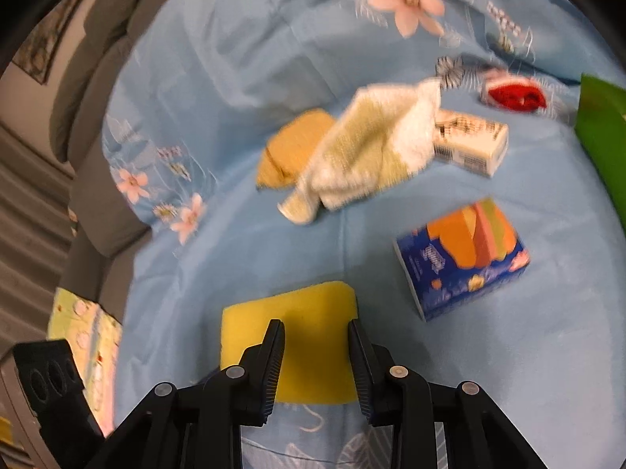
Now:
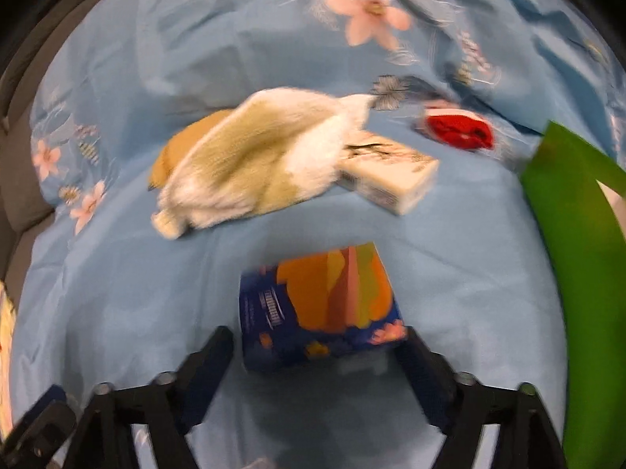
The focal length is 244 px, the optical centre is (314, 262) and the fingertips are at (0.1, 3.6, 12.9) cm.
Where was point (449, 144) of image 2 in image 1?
[511, 110]
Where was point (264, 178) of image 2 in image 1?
[378, 160]
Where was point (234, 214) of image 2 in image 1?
[360, 193]
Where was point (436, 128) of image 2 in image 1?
[498, 98]
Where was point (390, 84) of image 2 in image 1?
[448, 65]
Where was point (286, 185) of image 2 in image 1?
[397, 163]
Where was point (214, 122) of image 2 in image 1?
[314, 121]
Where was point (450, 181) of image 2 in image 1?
[520, 142]
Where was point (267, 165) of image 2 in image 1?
[378, 149]
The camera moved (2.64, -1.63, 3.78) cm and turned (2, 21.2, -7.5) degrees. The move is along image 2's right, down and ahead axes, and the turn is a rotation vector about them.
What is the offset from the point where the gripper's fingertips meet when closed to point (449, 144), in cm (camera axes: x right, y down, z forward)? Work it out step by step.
In image 1: (511, 110)
Lens distortion: too large to triangulate
Estimated depth ≈ 17.5 cm
Right of the camera ≈ 12.1 cm
Down from the camera ≈ -10.5 cm
Offset = (right, down, depth) − fingertips = (12.1, -10.5, 17.5) − (0.1, 3.6, 12.9) = (12.0, -14.1, 4.6) cm
Would closing now pinch that exact spot? no
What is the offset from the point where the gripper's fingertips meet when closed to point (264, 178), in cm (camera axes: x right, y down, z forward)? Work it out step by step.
In image 1: (378, 160)
Lens distortion: too large to triangulate
Estimated depth ≈ 15.1 cm
Right of the camera ≈ -3.3 cm
Down from the camera ≈ -5.5 cm
Offset = (right, down, depth) − fingertips = (-3.3, -5.5, 15.1) − (0.1, 3.6, 12.9) = (-3.4, -9.1, 2.2) cm
Would closing now pinch that exact spot? no
